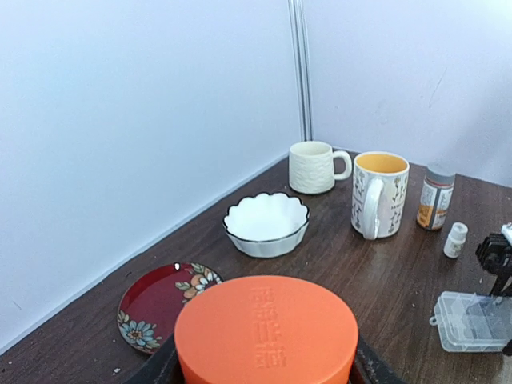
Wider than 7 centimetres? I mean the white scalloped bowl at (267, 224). Yes.
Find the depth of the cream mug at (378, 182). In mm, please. I'd say 351 millimetres.
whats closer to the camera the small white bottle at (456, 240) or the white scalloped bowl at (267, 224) The small white bottle is the nearer one.
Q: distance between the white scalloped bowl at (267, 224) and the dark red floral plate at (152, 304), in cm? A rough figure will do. That's roughly 23 centimetres.
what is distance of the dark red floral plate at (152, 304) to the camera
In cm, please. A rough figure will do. Roughly 34 centimetres.
